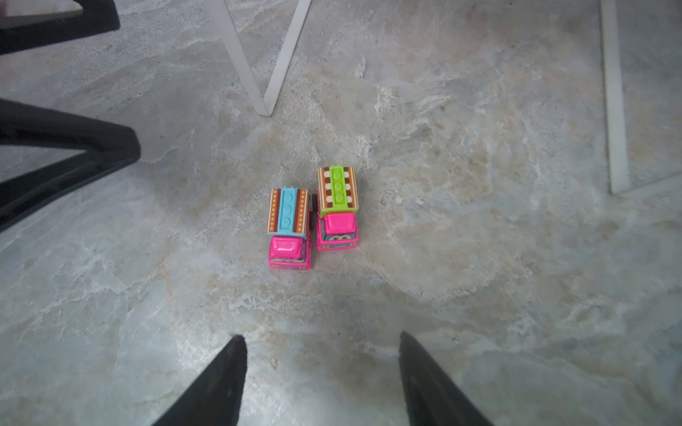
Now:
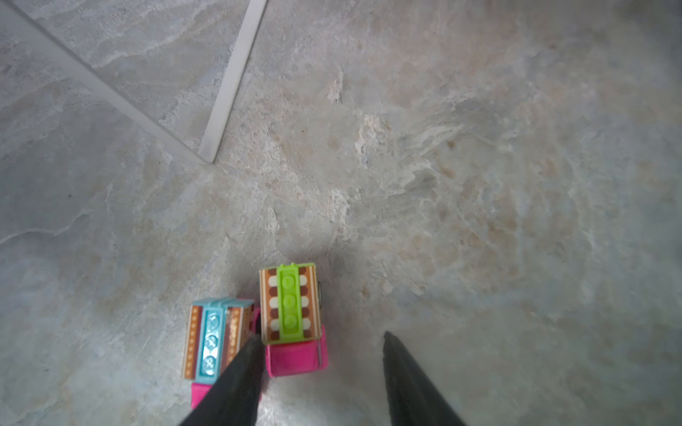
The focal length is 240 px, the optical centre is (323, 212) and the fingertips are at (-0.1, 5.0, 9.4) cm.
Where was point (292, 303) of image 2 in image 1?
[340, 187]
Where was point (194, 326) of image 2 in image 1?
[274, 201]
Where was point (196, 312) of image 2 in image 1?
[276, 192]
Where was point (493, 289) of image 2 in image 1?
[472, 201]
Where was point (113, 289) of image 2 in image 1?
[197, 199]
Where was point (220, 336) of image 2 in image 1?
[293, 206]
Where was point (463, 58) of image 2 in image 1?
[450, 51]
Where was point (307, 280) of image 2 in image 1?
[349, 174]
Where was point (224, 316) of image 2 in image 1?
[295, 193]
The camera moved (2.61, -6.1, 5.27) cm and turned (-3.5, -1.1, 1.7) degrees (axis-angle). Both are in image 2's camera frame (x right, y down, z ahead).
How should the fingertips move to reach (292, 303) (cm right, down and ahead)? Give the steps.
In image 1: (340, 187)
Lens distortion: small
Corrected for the turn = (340, 187) rotated by (3.5, 1.1, -1.7) degrees = (344, 171)
Shift in y = 171 - 303 = -132 px
Pixels from centre = 171 - 212 = -41 px
Depth = (focal length * move down - pixels from centre * move ahead) / shift = (240 * (-6.1) - (-41) * 5.27) / (-132) = (-1464 - (-216.07)) / (-132) = -1247.93 / (-132) = 9.5 cm
Right of the camera: about -1.2 cm
Down from the camera: about 3.4 cm
Offset = (right, down, depth) - fingertips = (-1.2, 3.4, 9.5) - (-0.1, 5.0, 9.4) = (-1.1, -1.6, 0.1) cm
Is that point where the fingertips would close? maybe
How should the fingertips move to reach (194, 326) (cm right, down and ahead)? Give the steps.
In image 1: (274, 201)
Lens distortion: small
Corrected for the turn = (274, 201) rotated by (3.5, 1.1, -1.7) degrees = (278, 188)
Shift in y = 188 - 326 = -138 px
Pixels from centre = 188 - 212 = -24 px
Depth = (focal length * move down - pixels from centre * move ahead) / shift = (240 * (-6.1) - (-24) * 5.27) / (-138) = (-1464 - (-126.48)) / (-138) = -1337.52 / (-138) = 9.7 cm
Right of the camera: about -5.2 cm
Down from the camera: about 4.3 cm
Offset = (right, down, depth) - fingertips = (-5.2, 4.3, 9.7) - (-0.1, 5.0, 9.4) = (-5.1, -0.7, 0.3) cm
Is that point where the fingertips would close? no
